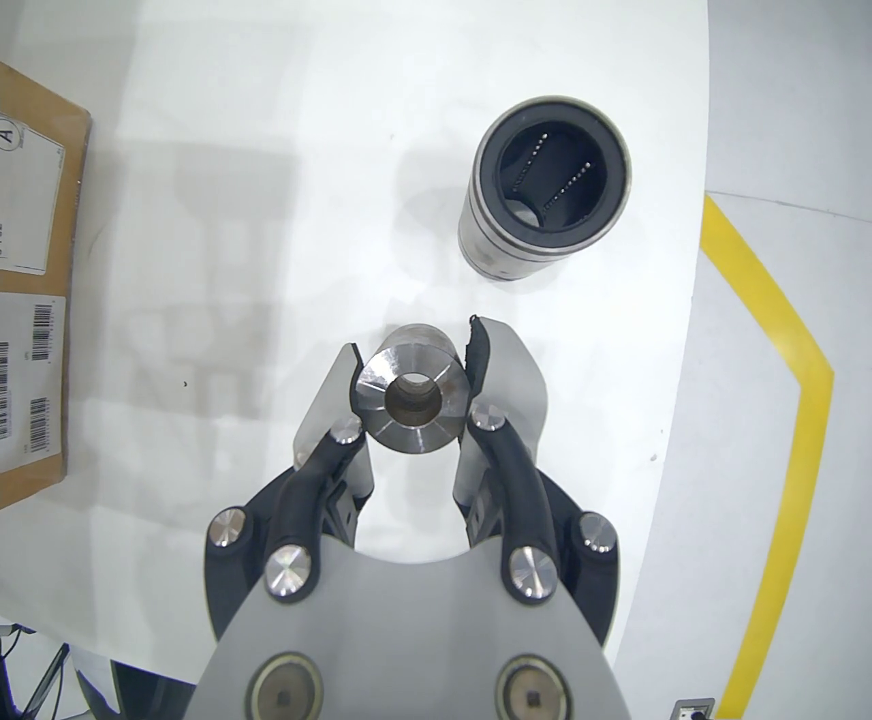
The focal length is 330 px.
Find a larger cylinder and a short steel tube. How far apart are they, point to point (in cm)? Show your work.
Larger cylinder: pixel (490, 232), depth ~ 10.8 cm
Short steel tube: pixel (374, 382), depth ~ 10.0 cm
Difference in the image plane ~ 6.2 cm
Depth difference = 10.8 - 10.0 = 0.8 cm
Distance = sqrt(difference in the image plane**2 + depth difference**2) = sqrt(6.2**2 + 0.8**2) = 6.3 cm
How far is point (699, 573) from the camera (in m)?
0.765
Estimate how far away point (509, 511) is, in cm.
6.8
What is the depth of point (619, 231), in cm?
16.6
